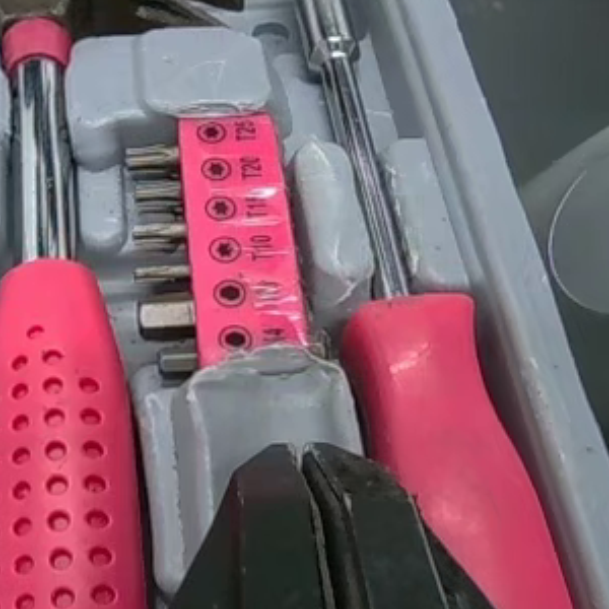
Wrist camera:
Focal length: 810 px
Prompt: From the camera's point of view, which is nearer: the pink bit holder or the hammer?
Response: I'd say the hammer.

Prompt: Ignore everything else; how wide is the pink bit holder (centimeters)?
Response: About 1.6 centimetres, judging by the image.

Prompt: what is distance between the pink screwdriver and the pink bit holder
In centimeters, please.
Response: Around 4.1 centimetres, point to point.

